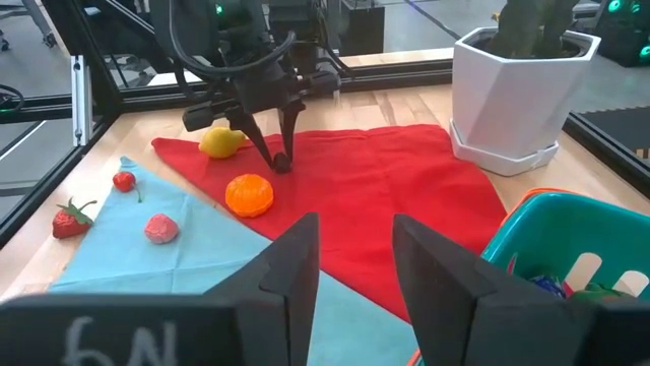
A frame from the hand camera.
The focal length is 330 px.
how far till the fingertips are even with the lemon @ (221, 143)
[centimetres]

Still 34.0 centimetres.

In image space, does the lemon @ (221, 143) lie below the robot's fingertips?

No.

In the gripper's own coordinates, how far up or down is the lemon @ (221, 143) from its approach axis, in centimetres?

For the arm to point straight at the lemon @ (221, 143), its up/down shift in gripper coordinates is 5.5 centimetres down.

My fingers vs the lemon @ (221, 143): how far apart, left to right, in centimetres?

14.9 centimetres to the left to line up with the lemon @ (221, 143).

